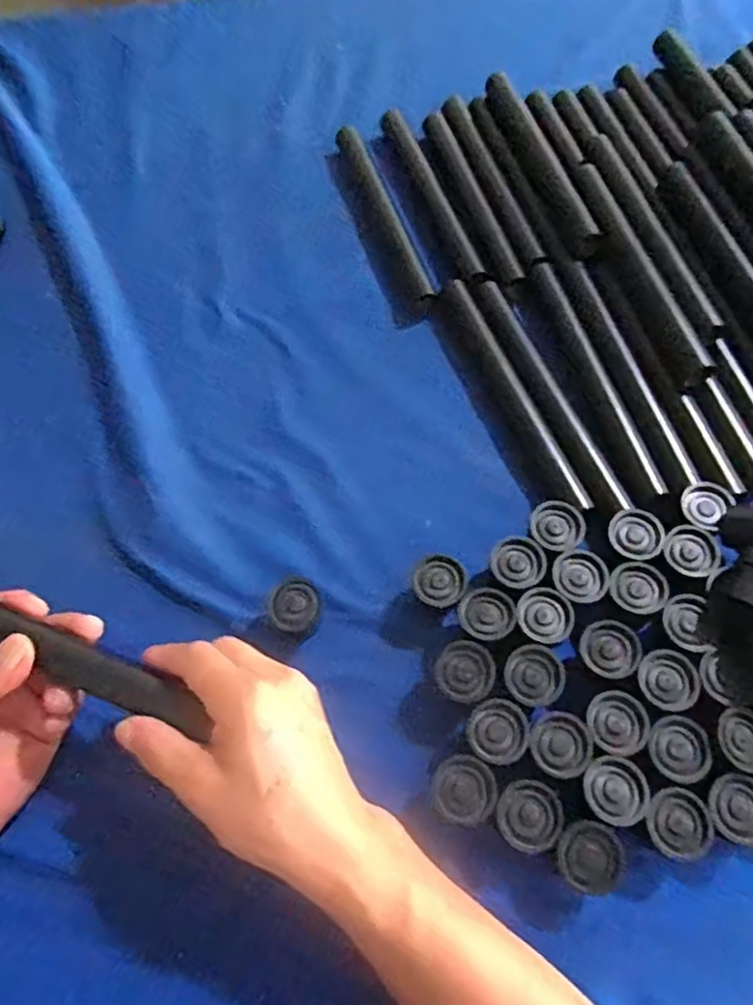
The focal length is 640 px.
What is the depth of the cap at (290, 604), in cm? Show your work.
Opposite edges: (294, 577), (294, 637)
Actual size ≈ 3.9 cm
Apparent size = 637 − 577 = 60 px
Distance from the camera = focal length × actual size ÷ apparent size = 640 × 3.9 ÷ 60 = 41.6 cm
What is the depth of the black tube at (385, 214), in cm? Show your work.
Opposite edges: (342, 127), (424, 314)
Actual size ≈ 18.2 cm
Apparent size = √((424 − 342)² + (314 − 127)²) = 204 px
Distance from the camera = focal length × actual size ÷ apparent size = 640 × 18.2 ÷ 204 = 57.1 cm
